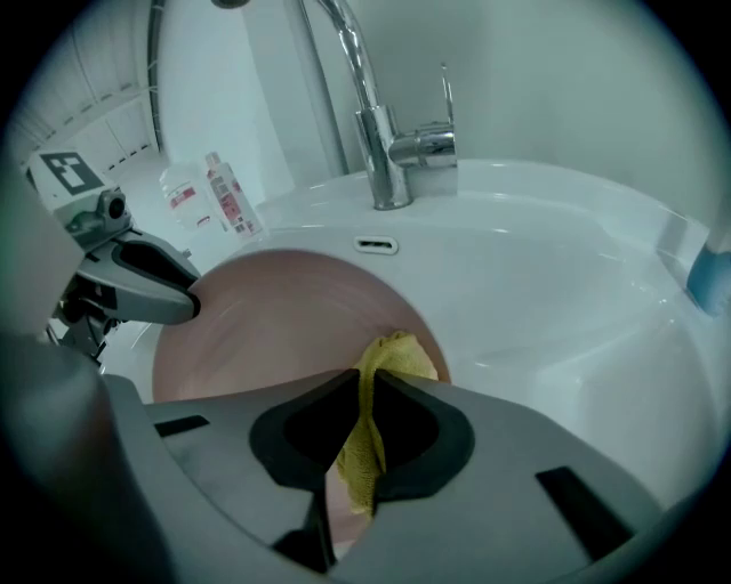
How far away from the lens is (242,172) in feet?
1.328

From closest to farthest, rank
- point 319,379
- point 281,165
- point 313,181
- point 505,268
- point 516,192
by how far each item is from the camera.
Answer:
point 319,379
point 505,268
point 516,192
point 281,165
point 313,181

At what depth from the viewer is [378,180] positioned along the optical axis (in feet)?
0.554

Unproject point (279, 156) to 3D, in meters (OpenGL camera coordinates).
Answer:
(-0.190, 0.284, -0.301)

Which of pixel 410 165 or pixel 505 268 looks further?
pixel 410 165

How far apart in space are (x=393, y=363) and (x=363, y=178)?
0.247m

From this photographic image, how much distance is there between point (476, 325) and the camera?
0.145 meters

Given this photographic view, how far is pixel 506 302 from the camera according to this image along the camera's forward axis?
0.121 meters

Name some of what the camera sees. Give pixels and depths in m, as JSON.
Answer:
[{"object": "yellow cloth", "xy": [388, 367], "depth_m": 0.110}]

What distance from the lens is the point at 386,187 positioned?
0.557ft

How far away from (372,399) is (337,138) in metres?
0.532

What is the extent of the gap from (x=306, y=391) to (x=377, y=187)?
0.194 m

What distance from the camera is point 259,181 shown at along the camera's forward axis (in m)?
0.396

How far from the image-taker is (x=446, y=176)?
0.542ft

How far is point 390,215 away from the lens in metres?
0.171

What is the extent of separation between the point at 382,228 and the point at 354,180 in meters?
0.140

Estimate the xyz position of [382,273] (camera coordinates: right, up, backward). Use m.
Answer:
(0.017, 0.015, -0.185)

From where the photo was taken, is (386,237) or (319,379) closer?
(319,379)
